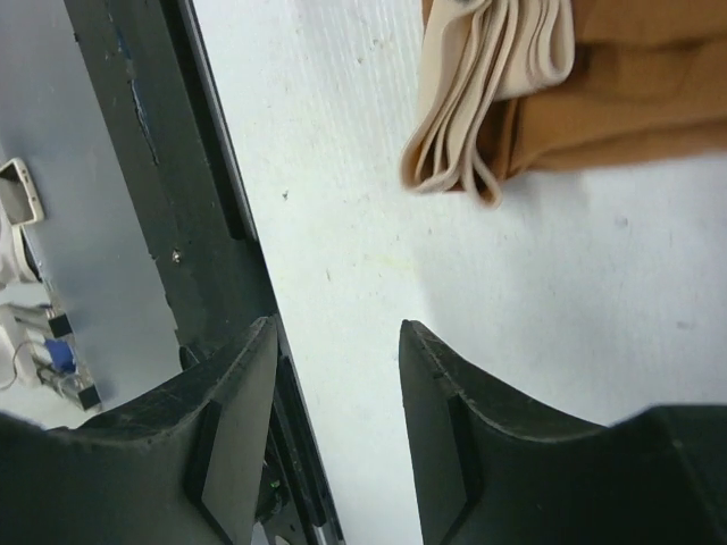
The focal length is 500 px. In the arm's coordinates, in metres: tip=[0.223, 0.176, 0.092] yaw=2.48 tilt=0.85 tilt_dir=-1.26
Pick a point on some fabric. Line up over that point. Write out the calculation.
Fabric: pixel (698, 78)
Spot straight below the gripper: (472, 256)
Offset right in the image ~ 0.065 m
Offset up in the image ~ 0.072 m
Image right, in the arm's axes = (cos(yaw), sin(yaw)) = (cos(2.48), sin(2.48)) = (-0.789, 0.614)
Image up, in the arm's axes = (-sin(yaw), cos(yaw)) = (-0.614, -0.789)
Move = offset right * image right + offset up * image up = 0.065 * (-0.789, 0.614) + 0.072 * (-0.614, -0.789) = (-0.095, -0.017) m
Goal = tip + move = (0.223, 0.176) + (-0.095, -0.017) = (0.128, 0.159) m
Length of the move = sqrt((-0.095)**2 + (-0.017)**2) = 0.097 m
Lined up before the move (within 0.02 m)? 0.097 >= 0.02, so no
